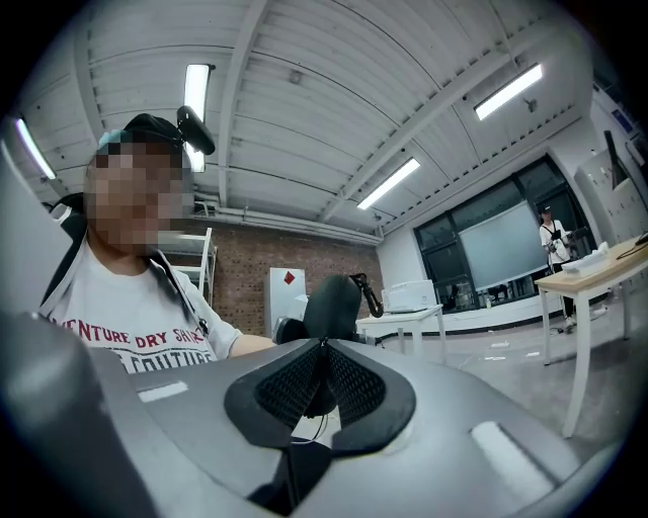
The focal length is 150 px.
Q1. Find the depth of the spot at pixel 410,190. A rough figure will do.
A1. About 107 inches.

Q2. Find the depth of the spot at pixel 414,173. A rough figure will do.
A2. About 90 inches.

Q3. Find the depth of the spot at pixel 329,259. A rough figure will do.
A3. About 131 inches.

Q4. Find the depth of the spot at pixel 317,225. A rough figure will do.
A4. About 120 inches.

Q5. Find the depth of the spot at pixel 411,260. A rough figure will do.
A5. About 136 inches.

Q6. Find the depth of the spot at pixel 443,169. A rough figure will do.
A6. About 84 inches.

